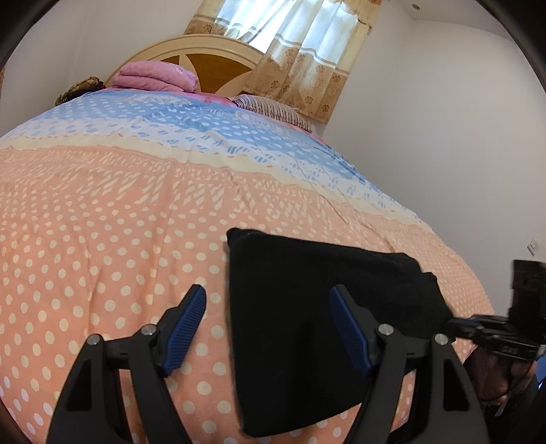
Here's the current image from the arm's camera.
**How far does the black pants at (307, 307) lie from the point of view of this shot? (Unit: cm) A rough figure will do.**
15 centimetres

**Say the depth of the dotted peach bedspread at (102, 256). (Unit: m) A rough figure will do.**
0.13 metres

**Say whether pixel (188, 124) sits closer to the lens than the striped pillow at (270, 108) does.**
Yes

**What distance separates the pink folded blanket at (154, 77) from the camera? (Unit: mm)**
810 millimetres

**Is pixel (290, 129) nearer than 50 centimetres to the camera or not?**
No

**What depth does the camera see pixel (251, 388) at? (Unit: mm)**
101 millimetres

